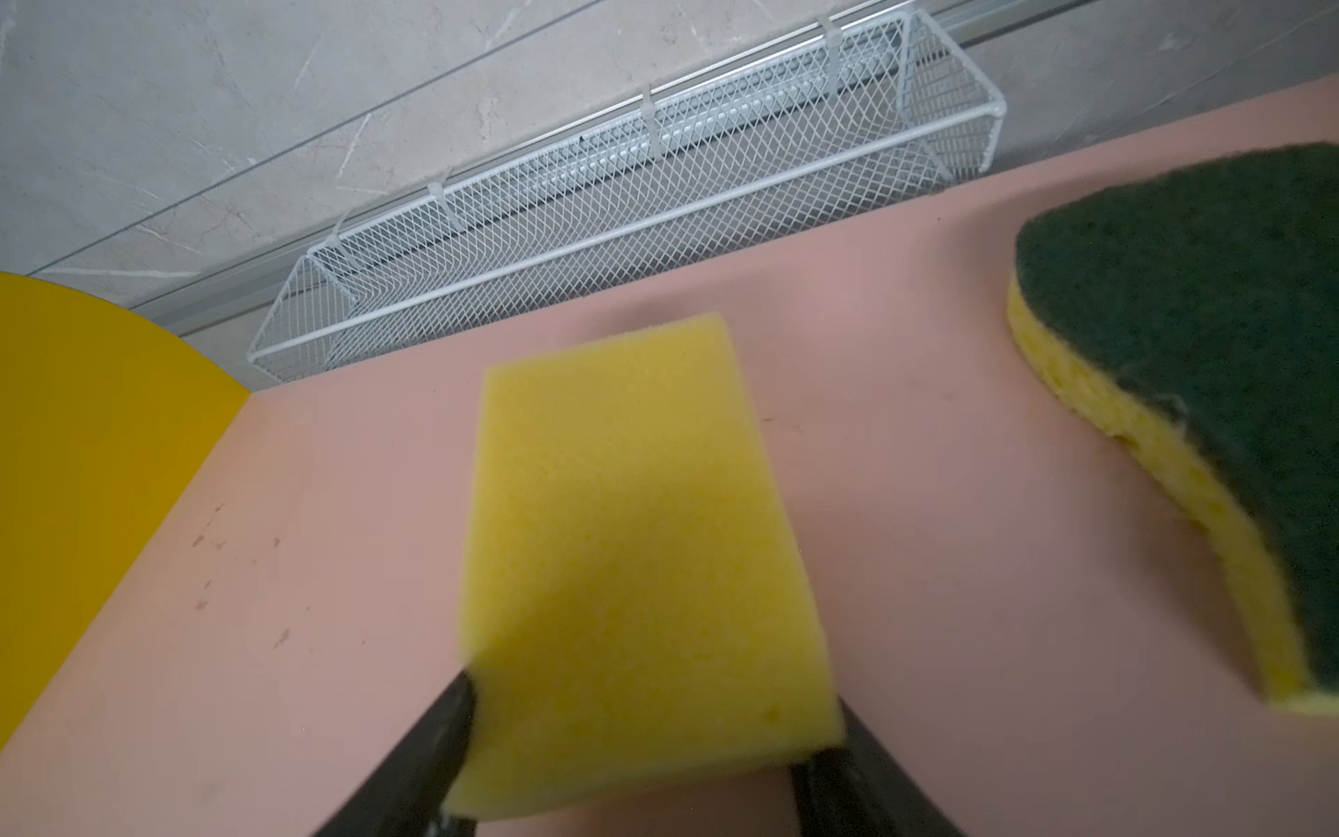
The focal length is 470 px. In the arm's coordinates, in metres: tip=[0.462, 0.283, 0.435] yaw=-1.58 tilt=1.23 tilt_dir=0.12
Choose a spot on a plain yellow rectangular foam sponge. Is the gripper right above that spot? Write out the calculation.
Plain yellow rectangular foam sponge: pixel (644, 643)
Going straight down, the gripper lands at: (648, 686)
Gap right in the image ≈ 0.006 m
Gap up in the image ≈ 0.002 m
Image right, in the arm's axes = (cos(yaw), sin(yaw)) = (cos(-1.58), sin(-1.58)) = (-0.009, -1.000)
Image up, in the arm's axes = (-sin(yaw), cos(yaw)) = (1.000, -0.009)
Move = gap right × image right + gap up × image up = 0.006 × (-0.009, -1.000) + 0.002 × (1.000, -0.009) = (0.002, -0.006) m
Target = tip + move = (0.462, 0.283) + (0.002, -0.006) = (0.464, 0.277) m
Distance to move = √(0.002² + (-0.006)²) = 0.006 m
Lined up (within 0.02 m)? 0.006 < 0.02, so yes
